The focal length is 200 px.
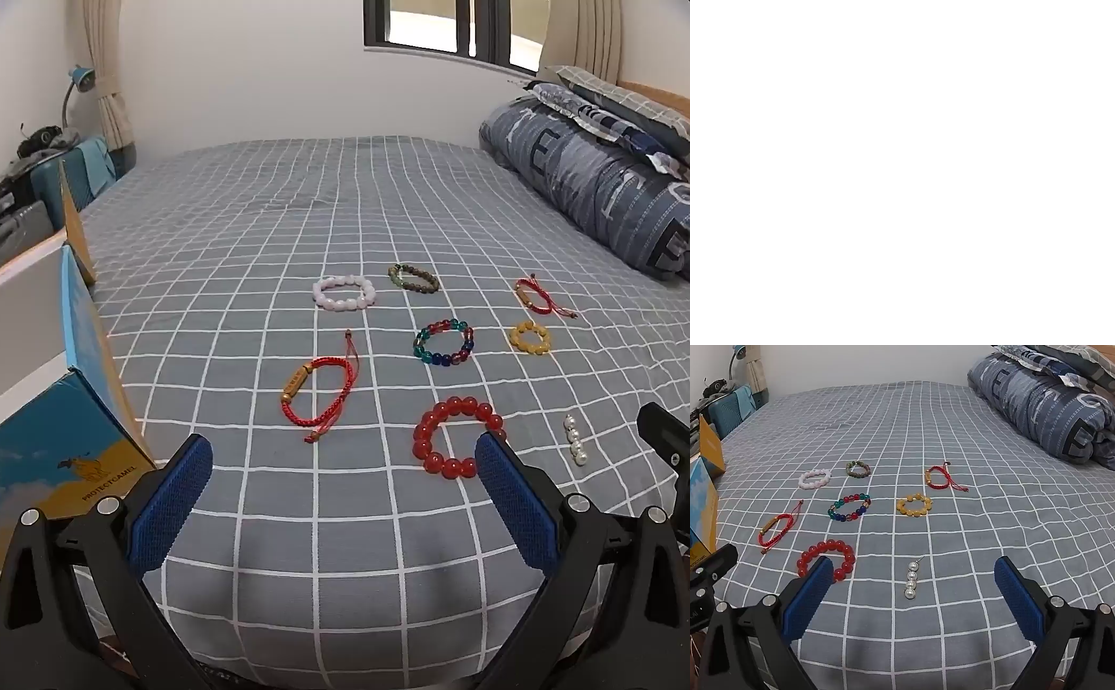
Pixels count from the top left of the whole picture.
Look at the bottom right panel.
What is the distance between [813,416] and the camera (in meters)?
0.789

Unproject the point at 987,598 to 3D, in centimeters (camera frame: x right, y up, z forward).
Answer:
(9.5, -9.3, 20.0)

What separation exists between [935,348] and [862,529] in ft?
3.883

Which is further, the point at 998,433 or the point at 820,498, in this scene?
the point at 998,433

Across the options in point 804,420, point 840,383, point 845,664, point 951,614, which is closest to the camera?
point 845,664

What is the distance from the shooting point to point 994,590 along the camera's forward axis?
205 millimetres

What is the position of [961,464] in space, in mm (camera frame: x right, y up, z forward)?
(131, 117, 415)

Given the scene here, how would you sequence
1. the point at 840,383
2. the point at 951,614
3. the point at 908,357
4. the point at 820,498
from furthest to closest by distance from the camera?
the point at 840,383
the point at 908,357
the point at 820,498
the point at 951,614

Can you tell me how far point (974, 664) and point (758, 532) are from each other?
0.360 meters

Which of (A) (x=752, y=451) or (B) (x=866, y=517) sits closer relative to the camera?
(B) (x=866, y=517)

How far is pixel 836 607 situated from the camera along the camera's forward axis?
0.199 meters

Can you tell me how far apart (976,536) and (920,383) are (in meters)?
1.100

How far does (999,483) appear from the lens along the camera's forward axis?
0.356 m

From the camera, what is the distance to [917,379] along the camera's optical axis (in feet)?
3.309

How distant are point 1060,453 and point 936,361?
926 millimetres

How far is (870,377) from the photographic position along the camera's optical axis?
1007 millimetres

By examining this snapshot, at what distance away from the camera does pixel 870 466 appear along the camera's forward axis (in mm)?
415

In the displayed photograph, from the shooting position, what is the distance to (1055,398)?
38.2 cm

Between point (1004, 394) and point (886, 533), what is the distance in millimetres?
766

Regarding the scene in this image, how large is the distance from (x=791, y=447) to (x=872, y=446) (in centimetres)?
28.5

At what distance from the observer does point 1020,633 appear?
0.161 meters

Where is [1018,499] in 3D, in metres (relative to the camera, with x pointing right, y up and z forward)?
(0.211, 0.031, 0.321)
